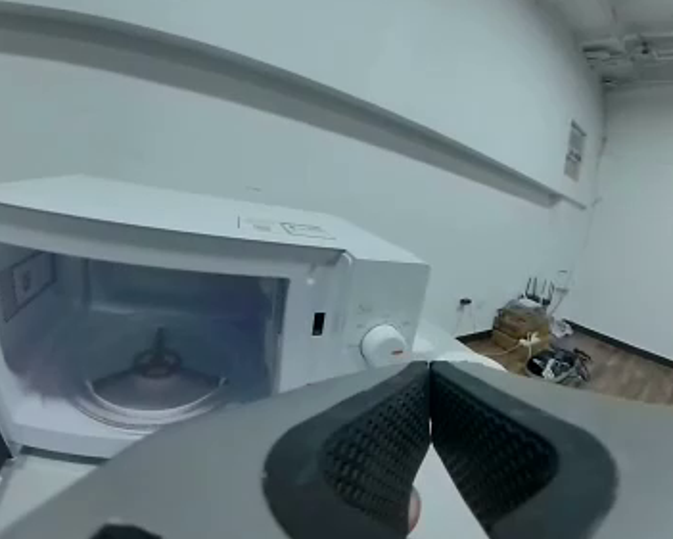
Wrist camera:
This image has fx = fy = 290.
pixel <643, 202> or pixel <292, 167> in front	pixel <292, 167>
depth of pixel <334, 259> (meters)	0.26
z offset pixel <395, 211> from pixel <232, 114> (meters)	0.45
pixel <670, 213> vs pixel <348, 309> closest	pixel <348, 309>
